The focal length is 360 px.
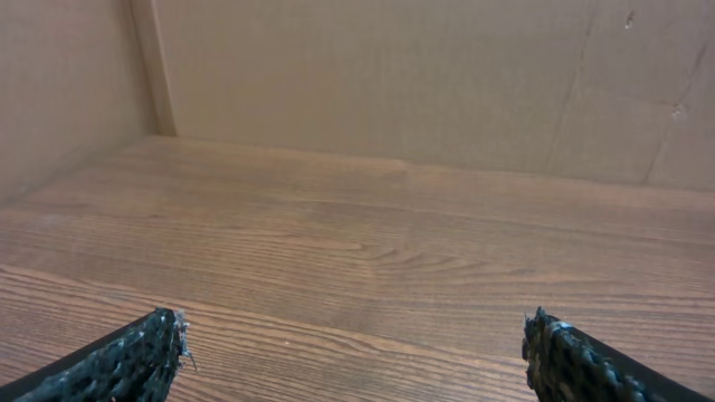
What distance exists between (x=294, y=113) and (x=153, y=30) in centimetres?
28.1

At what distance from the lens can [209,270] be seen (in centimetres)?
37.1

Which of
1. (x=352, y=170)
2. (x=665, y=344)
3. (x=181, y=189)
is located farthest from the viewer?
(x=352, y=170)

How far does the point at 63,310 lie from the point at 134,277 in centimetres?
6.0

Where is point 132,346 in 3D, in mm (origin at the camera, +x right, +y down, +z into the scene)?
(-48, 31, 77)

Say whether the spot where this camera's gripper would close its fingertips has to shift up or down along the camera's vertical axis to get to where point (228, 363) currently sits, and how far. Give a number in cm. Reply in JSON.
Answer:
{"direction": "down", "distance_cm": 9.2}

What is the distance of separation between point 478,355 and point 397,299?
0.085m

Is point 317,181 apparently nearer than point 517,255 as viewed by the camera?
No

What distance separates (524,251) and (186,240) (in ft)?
1.263

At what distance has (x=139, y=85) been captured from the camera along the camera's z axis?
2.214 ft

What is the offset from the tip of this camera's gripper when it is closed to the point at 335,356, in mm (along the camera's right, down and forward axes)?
(-17, 89, 190)

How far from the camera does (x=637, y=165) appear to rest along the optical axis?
21.80 inches

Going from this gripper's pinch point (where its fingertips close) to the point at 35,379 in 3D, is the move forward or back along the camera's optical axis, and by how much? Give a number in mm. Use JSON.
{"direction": "back", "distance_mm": 35}

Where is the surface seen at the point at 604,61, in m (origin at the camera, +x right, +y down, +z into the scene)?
(0.343, -0.195, 0.501)

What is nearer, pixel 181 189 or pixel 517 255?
pixel 517 255

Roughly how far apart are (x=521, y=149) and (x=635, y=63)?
18.2cm

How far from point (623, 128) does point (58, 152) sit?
85.5 centimetres

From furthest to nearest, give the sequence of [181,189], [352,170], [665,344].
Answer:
1. [352,170]
2. [181,189]
3. [665,344]

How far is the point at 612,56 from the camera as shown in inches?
19.52

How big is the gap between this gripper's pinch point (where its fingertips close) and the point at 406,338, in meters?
0.225

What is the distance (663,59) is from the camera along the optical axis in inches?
19.14

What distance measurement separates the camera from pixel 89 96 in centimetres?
58.7

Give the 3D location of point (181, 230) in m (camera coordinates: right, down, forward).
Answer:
(-0.212, 0.035, 0.433)

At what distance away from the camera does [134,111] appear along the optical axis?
676 mm

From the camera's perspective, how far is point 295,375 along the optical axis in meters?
0.270

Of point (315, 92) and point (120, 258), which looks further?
point (315, 92)

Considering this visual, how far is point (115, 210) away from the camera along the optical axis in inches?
18.55
